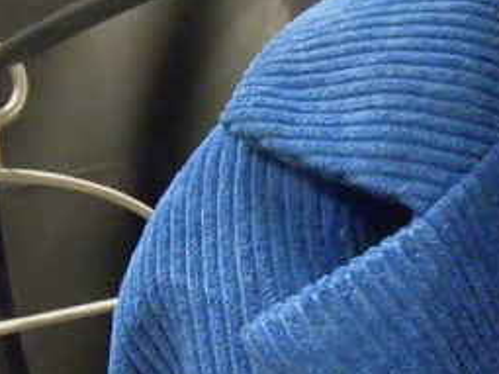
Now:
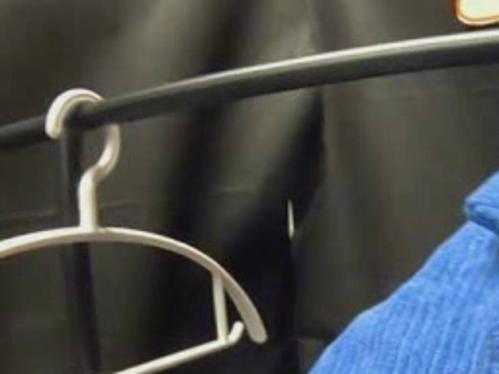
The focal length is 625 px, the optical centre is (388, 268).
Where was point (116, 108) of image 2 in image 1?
[12, 50]
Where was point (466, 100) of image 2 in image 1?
hidden
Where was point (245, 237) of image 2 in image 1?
hidden
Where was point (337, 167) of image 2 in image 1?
hidden
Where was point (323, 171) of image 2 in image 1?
hidden
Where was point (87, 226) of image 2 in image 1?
out of view
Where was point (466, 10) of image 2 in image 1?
out of view
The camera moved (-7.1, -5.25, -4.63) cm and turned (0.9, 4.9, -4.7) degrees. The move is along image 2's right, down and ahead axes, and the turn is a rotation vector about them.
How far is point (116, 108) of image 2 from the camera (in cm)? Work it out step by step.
Same point in image 1: (12, 50)
Lens distortion: too large to triangulate
Depth by eye ~ 31.4 cm
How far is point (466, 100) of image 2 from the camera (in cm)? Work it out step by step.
Same point in image 1: hidden, so can't triangulate
Depth by eye ~ 77.8 cm
